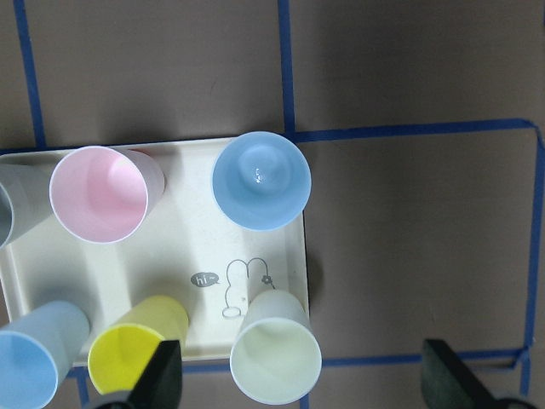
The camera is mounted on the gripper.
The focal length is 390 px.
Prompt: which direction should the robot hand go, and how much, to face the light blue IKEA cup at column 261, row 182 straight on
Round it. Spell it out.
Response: Left by three centimetres / up by five centimetres.

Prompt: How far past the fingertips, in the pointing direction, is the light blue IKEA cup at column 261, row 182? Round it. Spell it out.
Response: Twenty-three centimetres.

